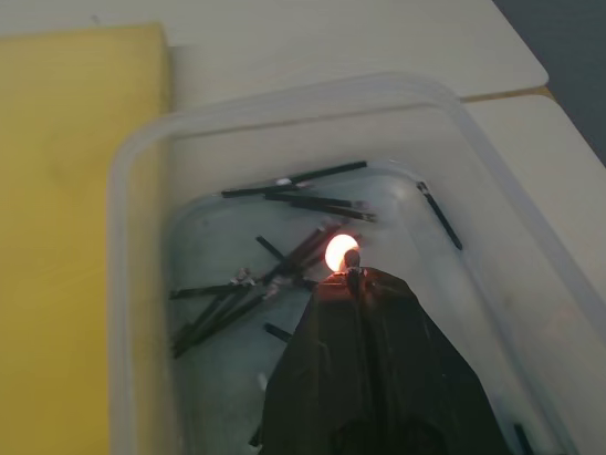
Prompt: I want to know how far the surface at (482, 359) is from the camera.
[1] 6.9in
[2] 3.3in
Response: 1

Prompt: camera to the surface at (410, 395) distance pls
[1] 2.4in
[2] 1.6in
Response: 1

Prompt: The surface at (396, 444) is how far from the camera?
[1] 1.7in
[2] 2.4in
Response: 2

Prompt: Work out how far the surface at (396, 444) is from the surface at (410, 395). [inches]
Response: 0.3in.

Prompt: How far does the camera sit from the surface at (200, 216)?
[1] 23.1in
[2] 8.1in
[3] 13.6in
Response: 2

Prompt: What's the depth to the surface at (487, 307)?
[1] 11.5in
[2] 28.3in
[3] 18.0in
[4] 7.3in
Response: 4

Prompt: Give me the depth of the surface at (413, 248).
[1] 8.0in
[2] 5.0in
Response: 1

